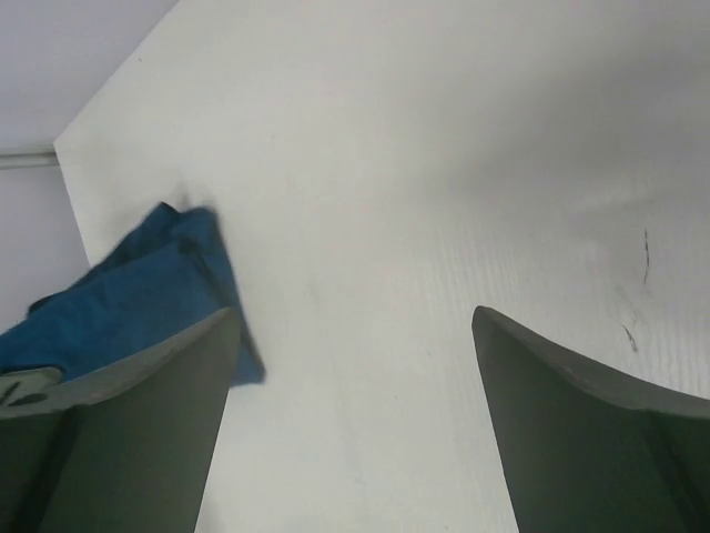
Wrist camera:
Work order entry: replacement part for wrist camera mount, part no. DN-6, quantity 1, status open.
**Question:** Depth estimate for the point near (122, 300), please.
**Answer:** The depth is 414 millimetres.

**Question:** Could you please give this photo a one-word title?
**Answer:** Tabletop

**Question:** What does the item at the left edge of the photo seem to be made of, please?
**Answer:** Fabric, by the look of it

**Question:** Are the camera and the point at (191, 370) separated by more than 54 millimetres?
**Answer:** yes

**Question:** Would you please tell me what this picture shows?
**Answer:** A gripper's two dark jaws are over a pale surface with a few dark marks, and a folded blue cloth lies at the left.

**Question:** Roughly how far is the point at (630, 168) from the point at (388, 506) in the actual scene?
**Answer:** Roughly 300 millimetres.

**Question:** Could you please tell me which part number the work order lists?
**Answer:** DN-6

